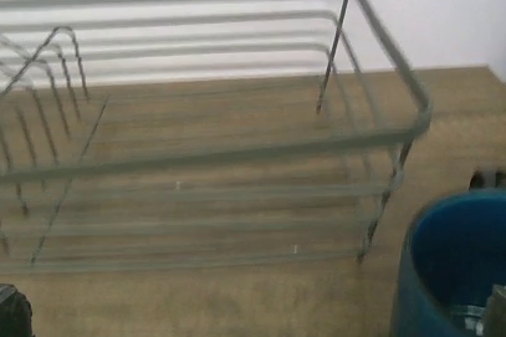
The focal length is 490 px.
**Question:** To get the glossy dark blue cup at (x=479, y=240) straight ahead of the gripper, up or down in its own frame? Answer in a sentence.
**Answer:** For pointing at the glossy dark blue cup at (x=479, y=240), the required vertical shift in gripper coordinates is down.

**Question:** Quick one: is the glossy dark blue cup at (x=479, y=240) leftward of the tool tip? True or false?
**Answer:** false

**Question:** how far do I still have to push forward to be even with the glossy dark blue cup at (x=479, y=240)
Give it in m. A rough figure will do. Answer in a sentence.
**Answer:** The along-axis distance from the fingertips to the glossy dark blue cup at (x=479, y=240) works out to 0.11 metres.

